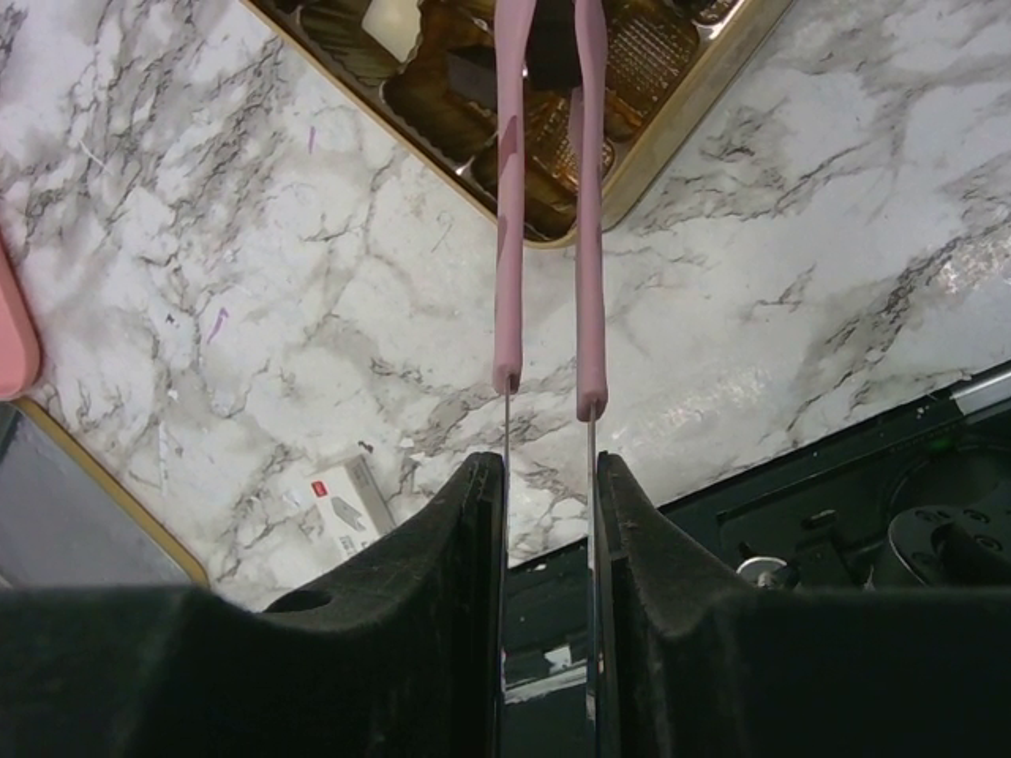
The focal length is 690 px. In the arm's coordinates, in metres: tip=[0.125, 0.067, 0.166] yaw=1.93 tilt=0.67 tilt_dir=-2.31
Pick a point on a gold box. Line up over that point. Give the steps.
Gold box: at (662, 101)
Spot straight below the gripper: (689, 328)
Gap right in the picture ≈ 0.000 m
Gap up in the picture ≈ 0.085 m
Picture right, in the arm's axes = (cos(yaw), sin(yaw)) = (cos(1.93), sin(1.93)) = (-0.352, 0.936)
Picture up, in the arm's axes = (-sin(yaw), cos(yaw)) = (-0.936, -0.352)
Move = gap right · picture right + gap up · picture up = 0.000 · (-0.352, 0.936) + 0.085 · (-0.936, -0.352) = (-0.080, -0.030) m
Goal = tip + move = (0.125, 0.067) + (-0.080, -0.030) = (0.045, 0.037) m
Distance to move = √((-0.080)² + (-0.030)²) = 0.085 m
Lined up already (within 0.02 m)? 0.085 ≥ 0.02, so no
